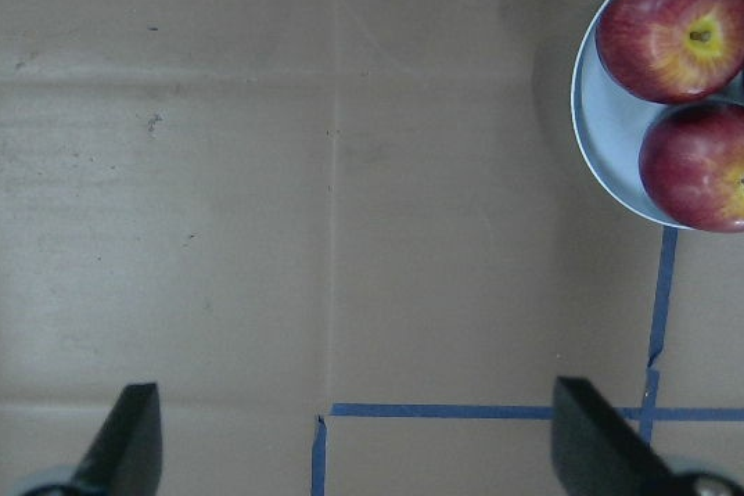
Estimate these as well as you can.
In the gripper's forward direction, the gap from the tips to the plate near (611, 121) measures 26 centimeters.
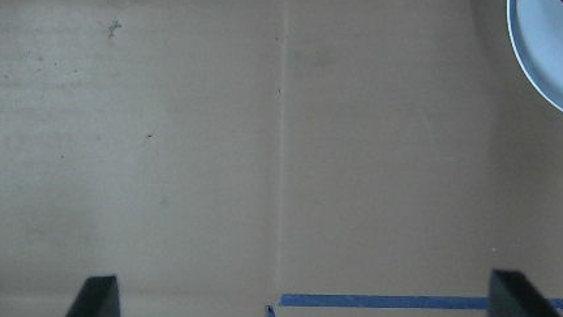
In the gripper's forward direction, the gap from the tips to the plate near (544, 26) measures 26 centimeters.
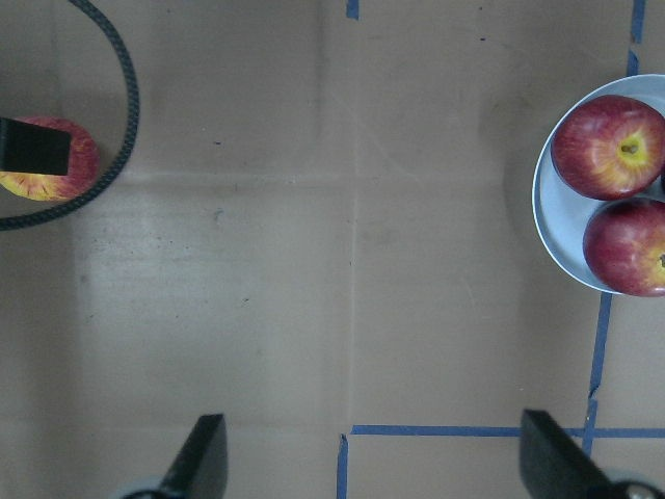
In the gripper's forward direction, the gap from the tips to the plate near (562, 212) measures 26 centimeters.
